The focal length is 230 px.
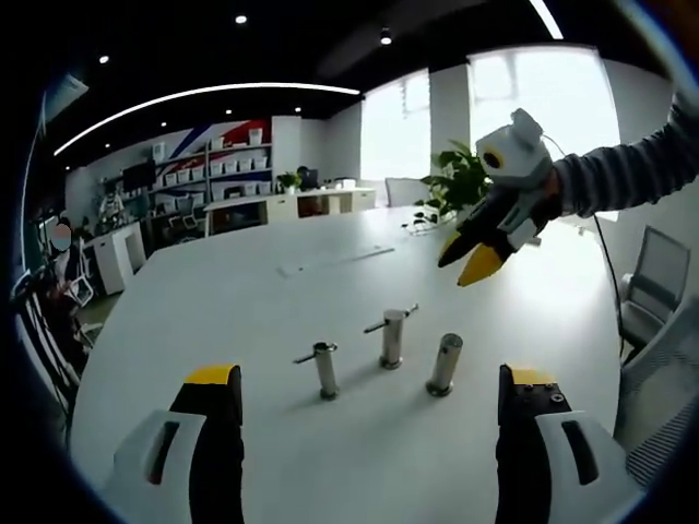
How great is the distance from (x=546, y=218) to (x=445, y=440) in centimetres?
24.8

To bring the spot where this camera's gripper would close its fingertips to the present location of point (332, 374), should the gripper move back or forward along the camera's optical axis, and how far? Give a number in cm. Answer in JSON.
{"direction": "forward", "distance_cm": 7.0}

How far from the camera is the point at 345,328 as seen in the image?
11.90 inches

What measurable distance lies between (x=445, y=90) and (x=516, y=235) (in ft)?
10.465

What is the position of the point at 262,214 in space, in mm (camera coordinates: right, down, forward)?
(-1386, -716, 2879)

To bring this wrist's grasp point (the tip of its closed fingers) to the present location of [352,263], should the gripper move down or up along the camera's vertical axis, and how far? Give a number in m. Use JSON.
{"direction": "up", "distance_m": 0.067}

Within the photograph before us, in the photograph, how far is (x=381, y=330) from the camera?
11.73 inches

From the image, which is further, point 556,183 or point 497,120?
point 497,120

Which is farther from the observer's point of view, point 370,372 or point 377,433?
point 370,372

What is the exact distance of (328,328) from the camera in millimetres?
302

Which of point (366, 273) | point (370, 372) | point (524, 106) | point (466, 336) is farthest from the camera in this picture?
point (524, 106)

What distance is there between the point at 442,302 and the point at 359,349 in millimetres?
169

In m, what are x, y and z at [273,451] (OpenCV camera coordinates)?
(-0.075, 0.151, 0.134)

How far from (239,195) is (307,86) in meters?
2.658

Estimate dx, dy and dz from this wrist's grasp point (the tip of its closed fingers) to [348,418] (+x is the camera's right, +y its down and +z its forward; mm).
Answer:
(-18, 76, 59)

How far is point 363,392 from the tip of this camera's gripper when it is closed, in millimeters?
109

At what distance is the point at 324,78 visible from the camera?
130.04 inches

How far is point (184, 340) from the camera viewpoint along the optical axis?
0.247 meters

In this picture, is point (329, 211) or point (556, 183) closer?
point (556, 183)

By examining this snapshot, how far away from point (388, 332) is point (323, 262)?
33.9 centimetres

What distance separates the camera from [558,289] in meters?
0.375

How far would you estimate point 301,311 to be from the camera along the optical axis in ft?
1.111

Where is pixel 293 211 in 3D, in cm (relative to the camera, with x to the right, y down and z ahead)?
(-91.2, -71.4, 280.3)

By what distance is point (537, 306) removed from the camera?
327 mm

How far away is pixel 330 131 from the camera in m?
5.027

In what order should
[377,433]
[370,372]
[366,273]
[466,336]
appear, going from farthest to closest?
[366,273] > [466,336] > [370,372] > [377,433]

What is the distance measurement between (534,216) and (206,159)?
533.9cm
